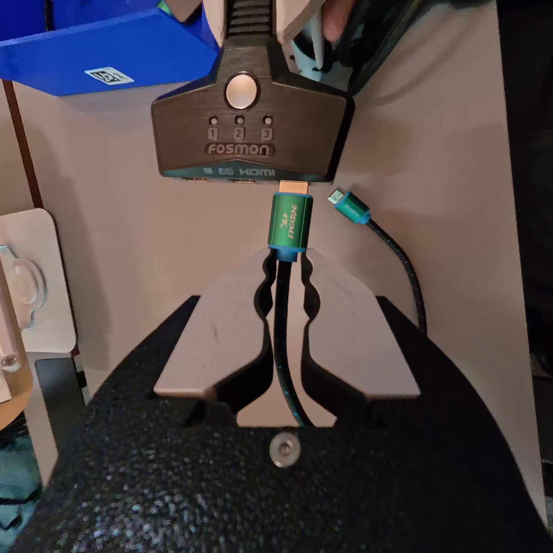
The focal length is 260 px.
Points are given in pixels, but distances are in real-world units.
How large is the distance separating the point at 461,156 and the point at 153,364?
0.28m

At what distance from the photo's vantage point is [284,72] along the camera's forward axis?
118 millimetres

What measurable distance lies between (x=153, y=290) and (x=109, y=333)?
110 mm

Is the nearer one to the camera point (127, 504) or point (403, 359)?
point (127, 504)

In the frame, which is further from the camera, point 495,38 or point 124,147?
point 124,147

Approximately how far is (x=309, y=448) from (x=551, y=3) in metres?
0.43

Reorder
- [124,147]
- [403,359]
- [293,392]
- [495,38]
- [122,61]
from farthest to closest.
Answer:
[124,147], [122,61], [495,38], [293,392], [403,359]

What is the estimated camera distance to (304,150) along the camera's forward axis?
0.384ft

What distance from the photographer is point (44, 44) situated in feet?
0.77

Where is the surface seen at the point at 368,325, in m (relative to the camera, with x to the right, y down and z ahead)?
(0.030, 0.015, 0.080)

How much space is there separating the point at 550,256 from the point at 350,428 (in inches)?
13.58

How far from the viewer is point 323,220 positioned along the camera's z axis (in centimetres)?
27.2

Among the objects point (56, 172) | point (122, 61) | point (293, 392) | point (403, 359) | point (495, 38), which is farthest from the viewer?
point (56, 172)

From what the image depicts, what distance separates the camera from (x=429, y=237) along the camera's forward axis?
0.24 meters

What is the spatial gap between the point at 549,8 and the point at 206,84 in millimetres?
352

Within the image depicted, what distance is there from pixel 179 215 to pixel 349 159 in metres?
0.21

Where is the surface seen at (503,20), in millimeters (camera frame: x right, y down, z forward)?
(225, -254, 239)

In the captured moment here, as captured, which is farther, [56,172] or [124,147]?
[56,172]

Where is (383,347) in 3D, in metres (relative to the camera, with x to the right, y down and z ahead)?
(0.031, 0.020, 0.073)

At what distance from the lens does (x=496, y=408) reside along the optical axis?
9.46 inches

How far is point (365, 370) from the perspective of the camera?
67mm

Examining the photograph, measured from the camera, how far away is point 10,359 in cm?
30.4

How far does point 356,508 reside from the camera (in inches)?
1.65
